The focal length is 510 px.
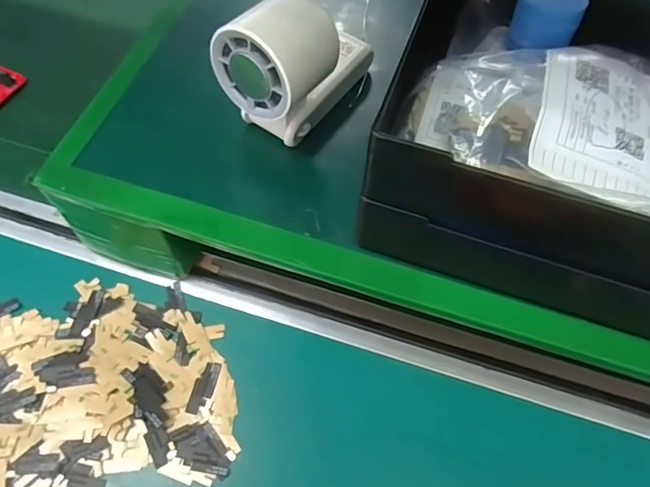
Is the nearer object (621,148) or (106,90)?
(621,148)

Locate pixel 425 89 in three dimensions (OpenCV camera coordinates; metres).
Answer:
(0.058, -0.090, 0.295)

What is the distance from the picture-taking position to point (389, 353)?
41.1 cm

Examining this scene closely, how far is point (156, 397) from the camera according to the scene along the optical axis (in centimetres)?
37.6

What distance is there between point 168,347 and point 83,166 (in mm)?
150

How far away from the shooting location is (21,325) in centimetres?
39.9

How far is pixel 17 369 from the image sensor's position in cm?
38.4

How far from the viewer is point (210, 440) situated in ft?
1.213

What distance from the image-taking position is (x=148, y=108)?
38.3cm

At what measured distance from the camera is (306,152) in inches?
14.66

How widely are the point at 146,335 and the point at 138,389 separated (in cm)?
4.3

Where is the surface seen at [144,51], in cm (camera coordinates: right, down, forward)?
(-14.5, -15.4, 40.4)

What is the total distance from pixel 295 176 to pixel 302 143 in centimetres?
2.4

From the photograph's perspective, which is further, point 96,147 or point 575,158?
point 96,147

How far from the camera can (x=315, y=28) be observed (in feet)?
0.997

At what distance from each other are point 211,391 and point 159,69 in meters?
0.254

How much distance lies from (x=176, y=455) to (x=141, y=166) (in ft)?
0.685

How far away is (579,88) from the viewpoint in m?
0.270

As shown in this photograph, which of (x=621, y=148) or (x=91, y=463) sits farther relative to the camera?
(x=91, y=463)

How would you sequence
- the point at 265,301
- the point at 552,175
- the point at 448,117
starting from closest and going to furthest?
the point at 552,175 → the point at 448,117 → the point at 265,301

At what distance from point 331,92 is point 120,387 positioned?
0.267 meters

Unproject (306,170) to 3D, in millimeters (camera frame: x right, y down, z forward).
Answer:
(-14, -54, 373)

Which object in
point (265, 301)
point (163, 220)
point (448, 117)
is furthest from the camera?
point (265, 301)
